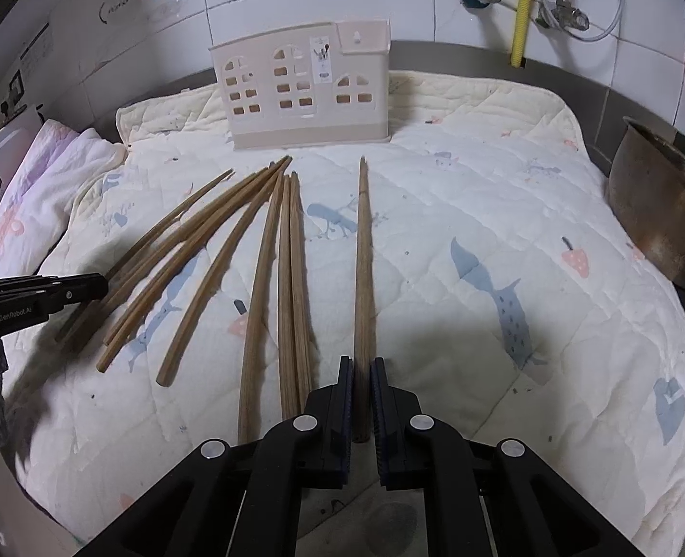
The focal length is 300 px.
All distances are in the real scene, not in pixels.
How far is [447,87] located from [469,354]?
37.2 cm

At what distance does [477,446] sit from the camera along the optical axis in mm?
65

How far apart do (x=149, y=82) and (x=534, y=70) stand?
2.081ft

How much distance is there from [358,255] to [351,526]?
5.73 inches

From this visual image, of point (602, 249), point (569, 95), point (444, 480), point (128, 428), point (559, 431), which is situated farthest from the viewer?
point (569, 95)

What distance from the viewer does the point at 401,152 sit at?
281 millimetres

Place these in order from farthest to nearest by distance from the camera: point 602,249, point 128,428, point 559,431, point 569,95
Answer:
point 569,95
point 602,249
point 128,428
point 559,431

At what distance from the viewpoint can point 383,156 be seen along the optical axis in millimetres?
277

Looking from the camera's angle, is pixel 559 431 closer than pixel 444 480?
No

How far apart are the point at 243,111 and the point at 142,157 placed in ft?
0.778

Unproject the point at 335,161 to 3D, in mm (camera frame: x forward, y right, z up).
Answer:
(275, -8, 114)

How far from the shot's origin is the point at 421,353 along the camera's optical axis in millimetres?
135

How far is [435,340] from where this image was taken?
138 millimetres

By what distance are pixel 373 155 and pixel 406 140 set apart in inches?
2.26

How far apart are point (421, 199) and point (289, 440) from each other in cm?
19.9

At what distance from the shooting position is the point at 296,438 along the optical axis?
68mm

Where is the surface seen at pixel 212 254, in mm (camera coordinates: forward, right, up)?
(201, -94, 18)

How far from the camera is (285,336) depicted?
0.470 feet

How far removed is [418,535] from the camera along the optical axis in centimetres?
7.7

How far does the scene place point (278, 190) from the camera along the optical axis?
23.9 centimetres

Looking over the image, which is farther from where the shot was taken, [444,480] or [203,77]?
[203,77]

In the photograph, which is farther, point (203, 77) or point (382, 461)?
point (203, 77)

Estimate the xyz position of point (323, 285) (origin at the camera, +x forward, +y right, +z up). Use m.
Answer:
(0.170, -0.011, -0.004)
